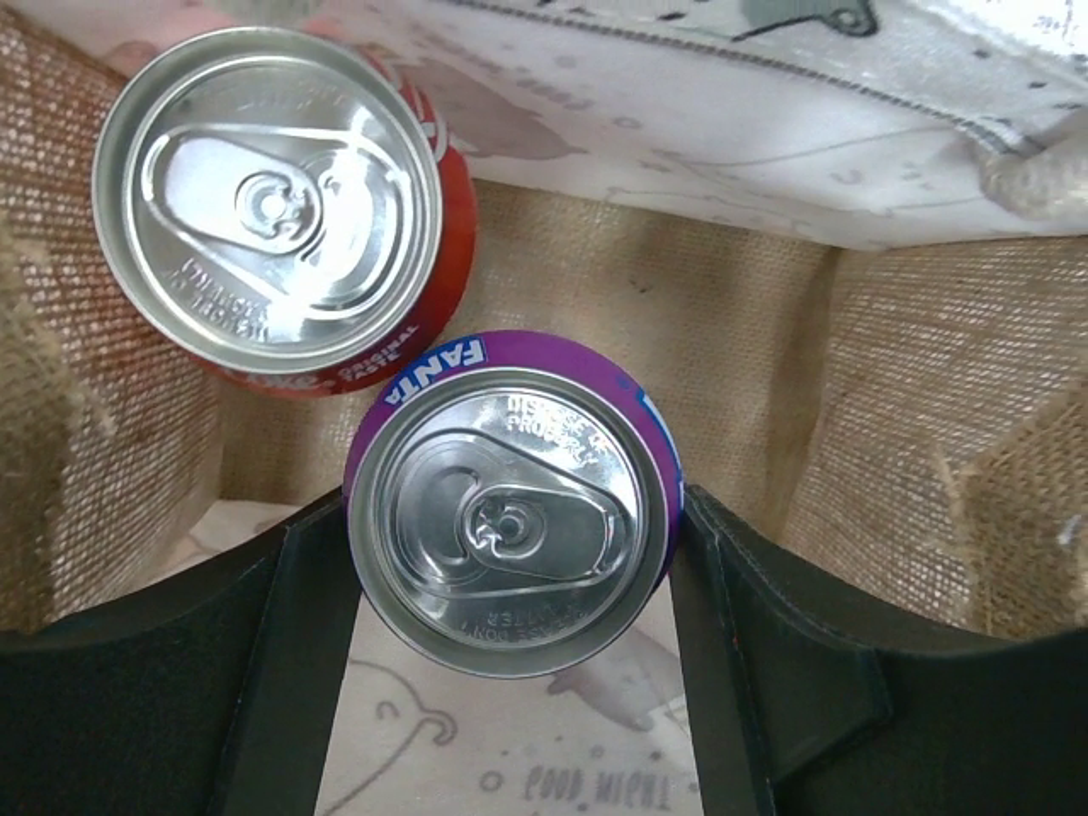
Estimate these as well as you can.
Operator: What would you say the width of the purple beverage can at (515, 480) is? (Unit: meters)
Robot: 0.057 meters
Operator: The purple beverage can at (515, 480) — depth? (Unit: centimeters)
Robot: 11.2 centimeters
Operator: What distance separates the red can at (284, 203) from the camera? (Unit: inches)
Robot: 4.1 inches
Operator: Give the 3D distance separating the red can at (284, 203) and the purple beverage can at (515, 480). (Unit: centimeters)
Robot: 5.8 centimeters
